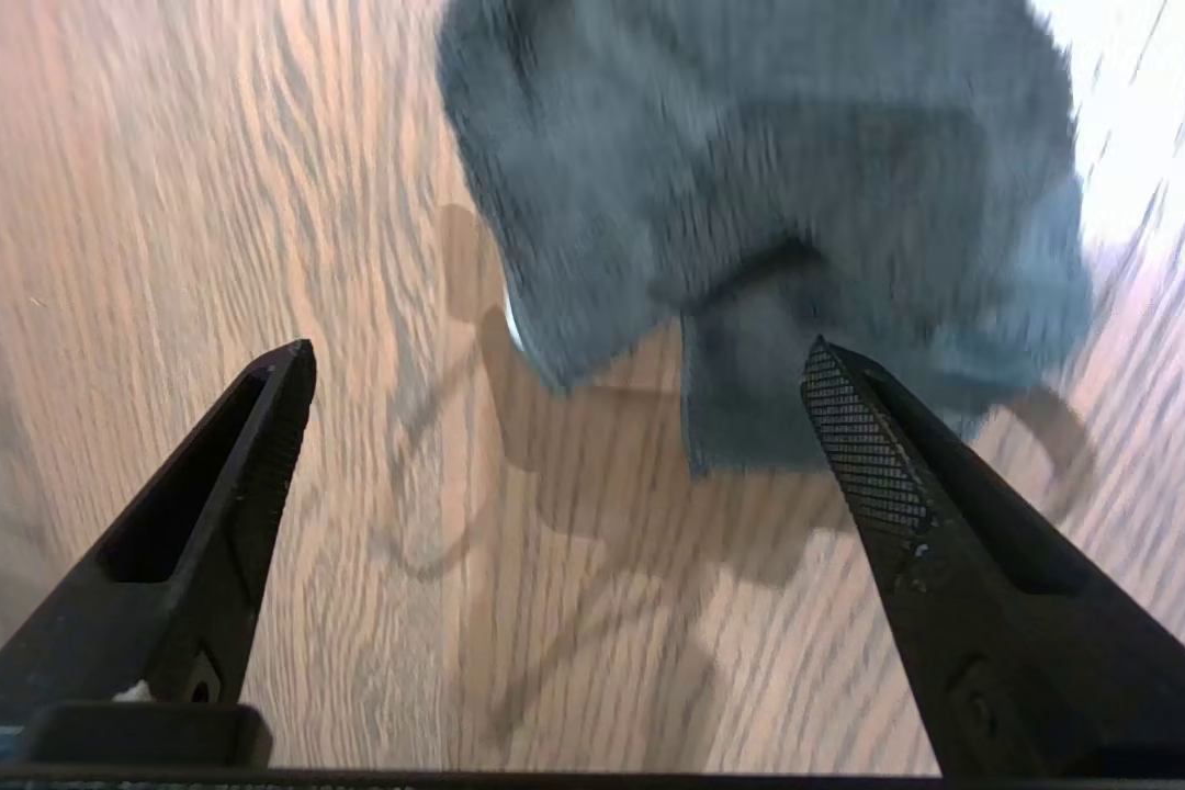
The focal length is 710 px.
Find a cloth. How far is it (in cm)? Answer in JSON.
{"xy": [768, 219], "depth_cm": 15.0}
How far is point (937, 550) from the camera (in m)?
0.083
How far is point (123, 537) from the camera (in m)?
0.076
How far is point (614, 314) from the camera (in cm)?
17.9
